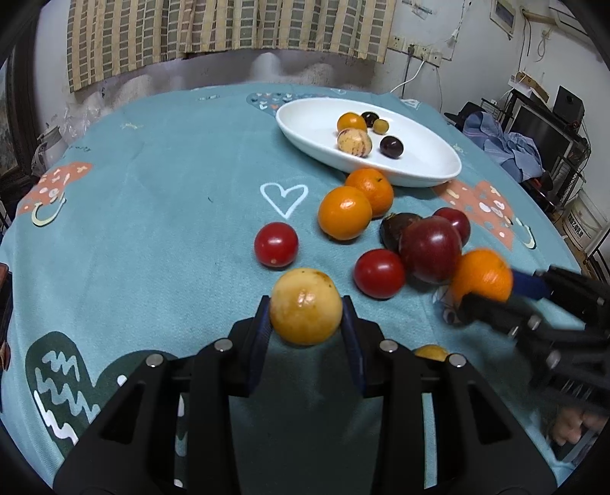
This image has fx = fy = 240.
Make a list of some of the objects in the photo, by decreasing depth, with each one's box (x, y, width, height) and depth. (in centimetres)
dark purple fruit: [361, 112, 18, 16]; 33.1 cm
beige speckled fruit: [372, 119, 17, 16]; 32.1 cm
white oval plate: [276, 97, 186, 90]; 29.2 cm
dark purple fruit: [380, 136, 24, 23]; 26.3 cm
beige speckled fruit: [337, 128, 35, 30]; 24.5 cm
dark purple fruit: [380, 213, 42, 40]; 16.6 cm
red cherry tomato: [254, 222, 45, 46]; 14.0 cm
red cherry tomato: [353, 249, 52, 50]; 13.4 cm
dark purple fruit: [399, 216, 63, 68]; 11.7 cm
beige speckled fruit: [414, 344, 35, 18]; 10.3 cm
beige speckled fruit: [270, 268, 72, 78]; 10.0 cm

